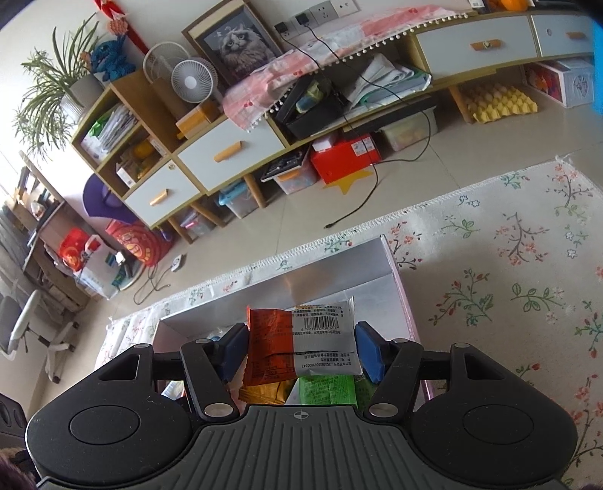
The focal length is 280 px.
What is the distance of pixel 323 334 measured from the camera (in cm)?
12.3

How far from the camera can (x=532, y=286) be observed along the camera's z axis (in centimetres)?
15.1

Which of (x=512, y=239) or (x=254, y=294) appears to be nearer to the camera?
(x=512, y=239)

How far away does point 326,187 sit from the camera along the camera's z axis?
0.98m

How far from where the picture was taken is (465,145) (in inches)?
29.16

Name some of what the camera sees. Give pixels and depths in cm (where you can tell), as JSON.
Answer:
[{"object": "low cabinet", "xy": [264, 142], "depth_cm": 88.3}, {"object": "black cable", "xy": [376, 183]}]

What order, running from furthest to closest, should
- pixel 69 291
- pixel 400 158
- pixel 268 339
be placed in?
1. pixel 69 291
2. pixel 400 158
3. pixel 268 339

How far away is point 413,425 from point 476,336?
0.14 metres

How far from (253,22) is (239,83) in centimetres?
26.8

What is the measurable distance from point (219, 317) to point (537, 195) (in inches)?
13.07

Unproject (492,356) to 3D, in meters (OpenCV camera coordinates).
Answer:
(0.121, 0.061, 0.143)

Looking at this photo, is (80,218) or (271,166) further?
(80,218)

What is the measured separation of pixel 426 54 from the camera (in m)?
0.61

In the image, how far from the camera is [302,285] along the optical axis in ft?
0.78

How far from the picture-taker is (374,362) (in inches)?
3.73

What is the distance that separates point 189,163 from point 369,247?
93.6cm

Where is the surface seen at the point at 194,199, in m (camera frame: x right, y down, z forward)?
(-0.437, -0.245, 1.065)

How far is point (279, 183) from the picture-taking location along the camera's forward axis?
3.427 ft
